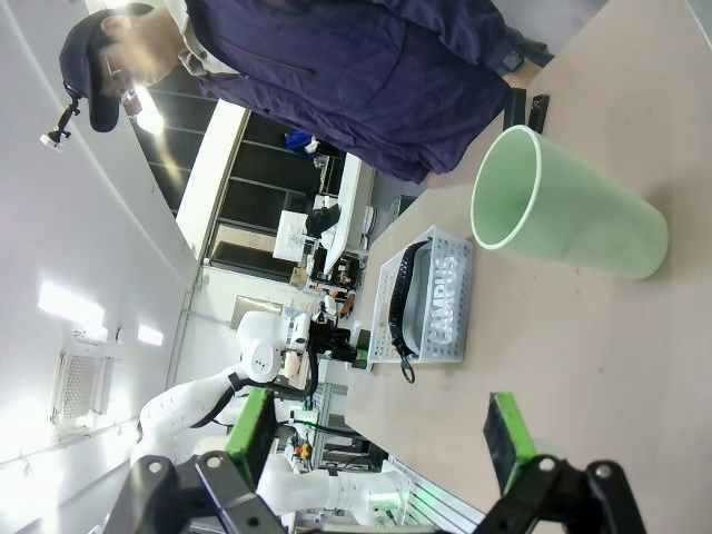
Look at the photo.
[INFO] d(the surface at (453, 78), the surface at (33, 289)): 256.5 centimeters.
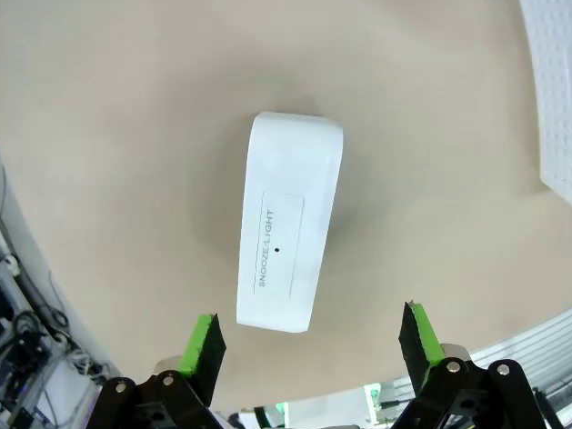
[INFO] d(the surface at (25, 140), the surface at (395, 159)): 31.2 centimeters.
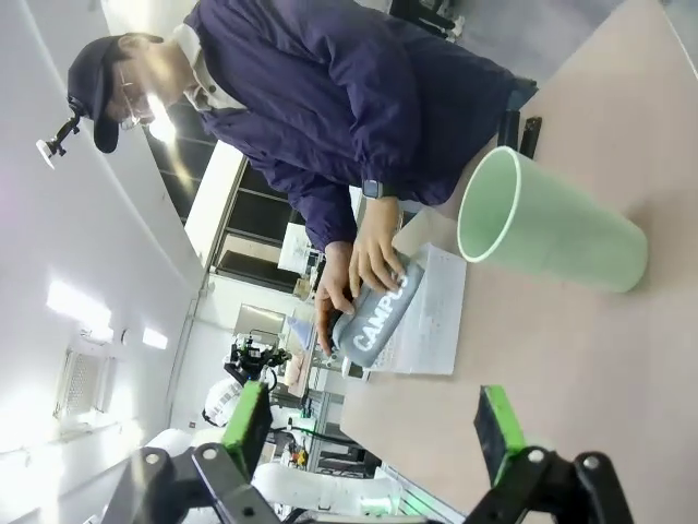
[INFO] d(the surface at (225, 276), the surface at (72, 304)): 365.8 centimeters.
